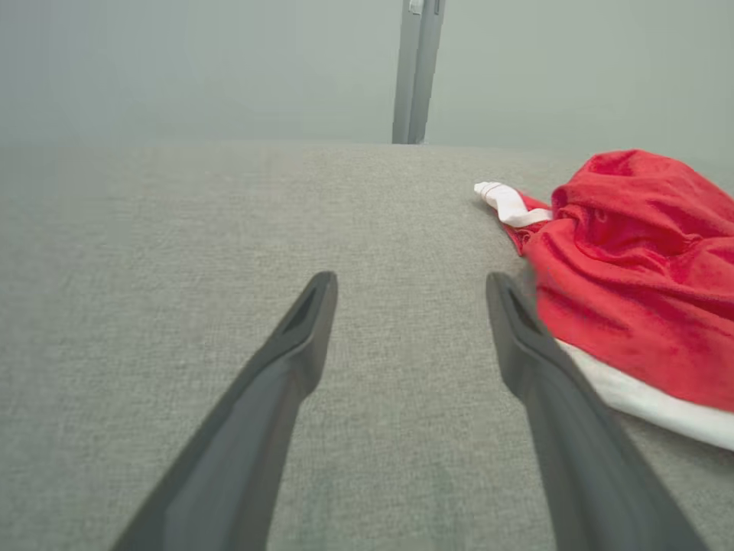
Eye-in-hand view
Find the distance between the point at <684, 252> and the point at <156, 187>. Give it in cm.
36 cm
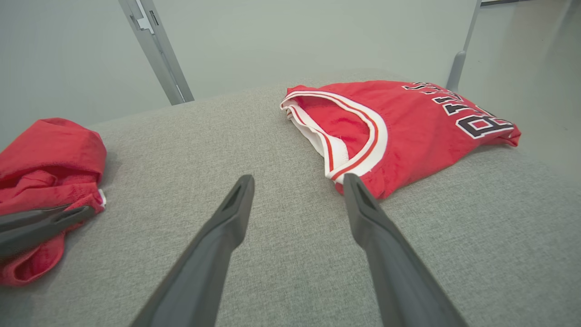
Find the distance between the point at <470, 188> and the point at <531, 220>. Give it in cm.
5 cm
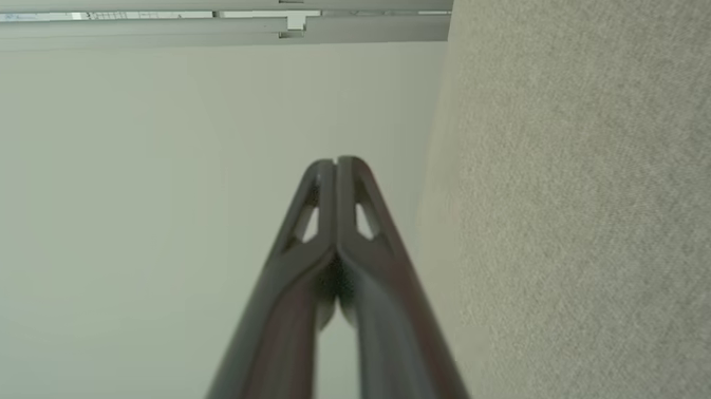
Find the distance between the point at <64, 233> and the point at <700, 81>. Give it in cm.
92 cm
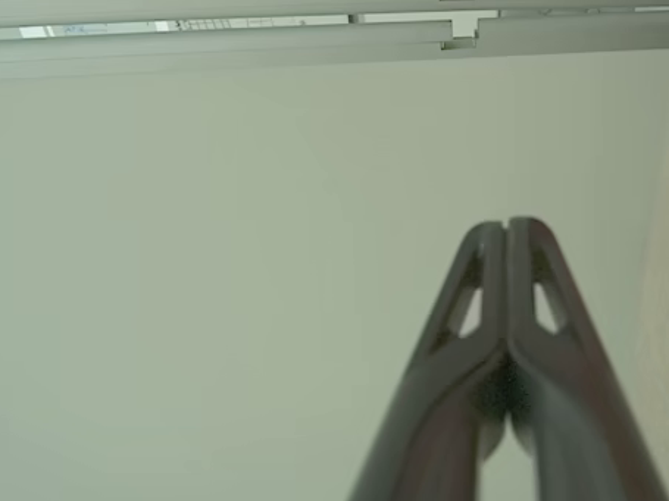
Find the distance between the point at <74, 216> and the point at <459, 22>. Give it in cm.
48 cm
